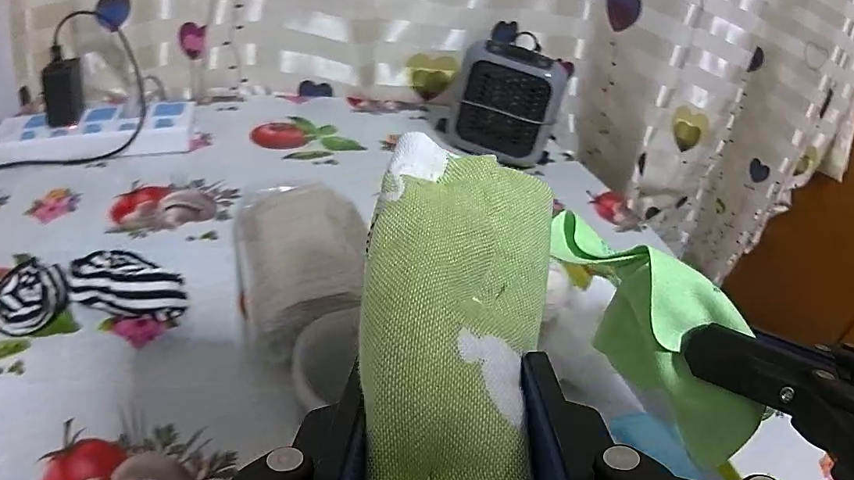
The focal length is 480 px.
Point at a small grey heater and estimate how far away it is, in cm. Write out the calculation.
Position in the image: (508, 103)
Opposite edges: (456, 77), (560, 109)
Span in the image = √((560 - 456)² + (109 - 77)²) = 109 px
Physical span ≈ 12.1 cm
Depth = focal length · physical span / span in the image = 480 · 12.1 / 109 = 53.3 cm
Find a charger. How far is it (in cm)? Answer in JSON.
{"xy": [63, 92], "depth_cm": 35.9}
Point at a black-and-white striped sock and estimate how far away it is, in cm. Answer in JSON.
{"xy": [90, 295], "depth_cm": 26.7}
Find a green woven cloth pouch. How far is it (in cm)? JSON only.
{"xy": [449, 306], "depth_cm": 10.3}
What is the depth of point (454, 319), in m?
0.102
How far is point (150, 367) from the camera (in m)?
0.246
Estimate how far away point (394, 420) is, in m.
0.088
